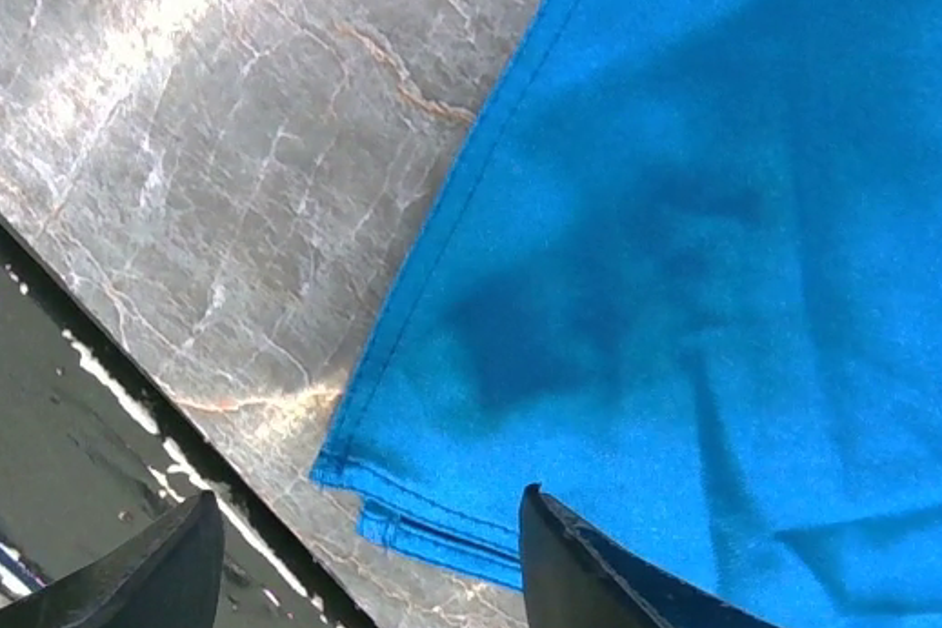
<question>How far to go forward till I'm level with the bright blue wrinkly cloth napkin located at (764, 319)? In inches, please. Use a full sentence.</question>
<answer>Along where the gripper points, the separation between its tips and the bright blue wrinkly cloth napkin located at (764, 319) is 1.3 inches.</answer>
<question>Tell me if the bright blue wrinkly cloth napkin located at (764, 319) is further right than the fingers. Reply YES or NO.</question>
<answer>YES</answer>
